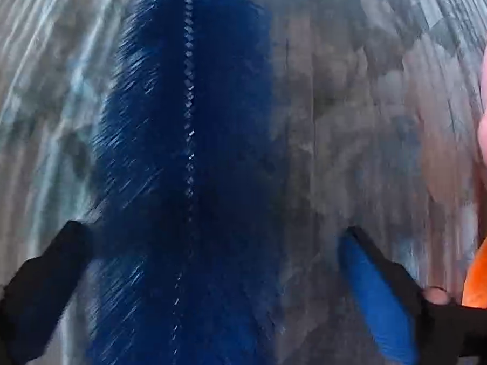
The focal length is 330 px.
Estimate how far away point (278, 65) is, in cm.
14.5
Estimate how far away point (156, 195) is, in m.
0.120
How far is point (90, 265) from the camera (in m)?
0.108
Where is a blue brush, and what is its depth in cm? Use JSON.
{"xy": [188, 278], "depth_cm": 10.8}
